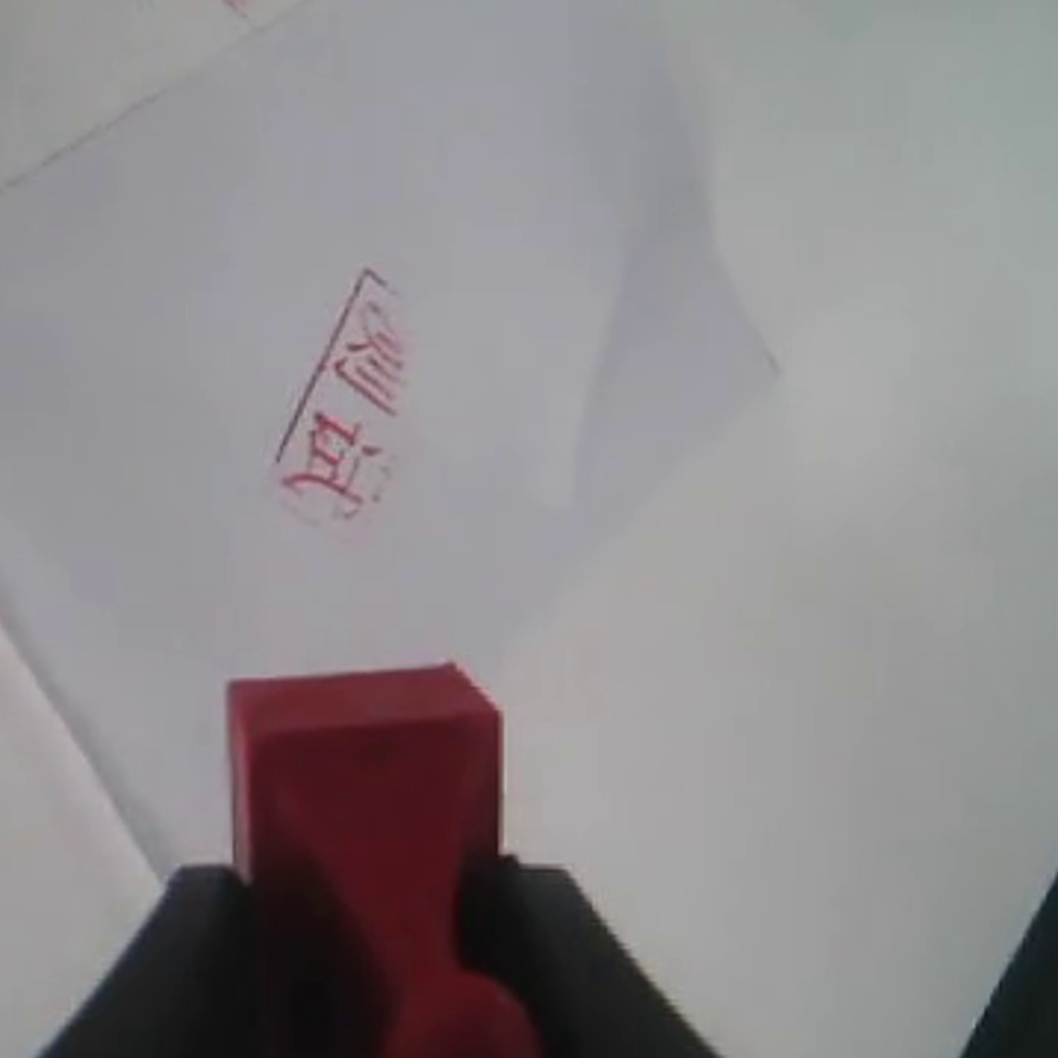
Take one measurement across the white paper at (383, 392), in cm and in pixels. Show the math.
Real size ~ 10.1 cm
Edge pixels: (180, 83), (532, 617)
Size in the image = sqrt((532 - 180)**2 + (617 - 83)**2) = 640 px
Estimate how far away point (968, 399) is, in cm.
31.6
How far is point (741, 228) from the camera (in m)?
0.272
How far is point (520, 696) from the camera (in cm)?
24.3
